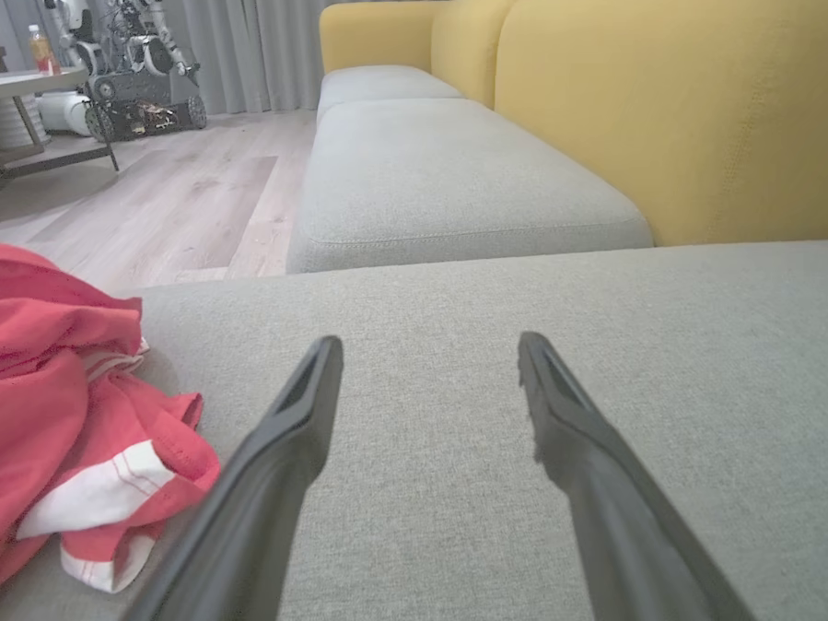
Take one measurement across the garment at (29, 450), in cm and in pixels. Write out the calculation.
Physical span: about 15.4 cm
Edges: (29, 251), (29, 559)
Span in the image = 559 - 251 = 308 px
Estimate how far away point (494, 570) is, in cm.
20.6
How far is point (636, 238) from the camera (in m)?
0.69
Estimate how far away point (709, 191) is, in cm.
63.8
